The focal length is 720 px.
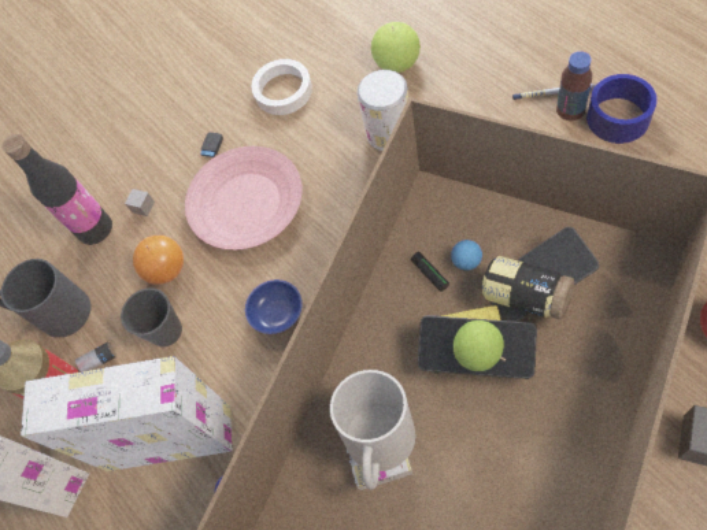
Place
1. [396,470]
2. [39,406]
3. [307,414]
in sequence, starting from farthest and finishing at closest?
[307,414] > [396,470] > [39,406]

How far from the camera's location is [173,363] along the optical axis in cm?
79.9

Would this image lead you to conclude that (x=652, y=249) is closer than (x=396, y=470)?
No

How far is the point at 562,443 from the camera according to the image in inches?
35.47

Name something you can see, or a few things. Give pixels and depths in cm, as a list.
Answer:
- jar (528, 288): 90.8 cm
- phone (445, 359): 92.0 cm

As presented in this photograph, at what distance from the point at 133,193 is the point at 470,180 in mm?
524

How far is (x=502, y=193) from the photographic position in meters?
1.068

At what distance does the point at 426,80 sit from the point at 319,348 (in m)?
0.511

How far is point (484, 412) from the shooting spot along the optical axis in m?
0.932

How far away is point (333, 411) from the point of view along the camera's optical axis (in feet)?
2.724

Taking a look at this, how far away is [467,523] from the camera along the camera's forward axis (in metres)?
0.876

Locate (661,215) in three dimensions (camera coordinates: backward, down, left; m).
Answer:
(-0.953, -0.065, -0.405)

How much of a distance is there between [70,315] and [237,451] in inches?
15.91

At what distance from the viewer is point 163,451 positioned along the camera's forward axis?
918mm

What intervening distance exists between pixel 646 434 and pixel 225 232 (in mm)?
652

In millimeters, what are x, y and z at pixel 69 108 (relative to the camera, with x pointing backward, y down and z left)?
(-1277, -275, 501)

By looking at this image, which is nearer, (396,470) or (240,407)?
(396,470)

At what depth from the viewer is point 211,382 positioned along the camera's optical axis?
100.9 cm
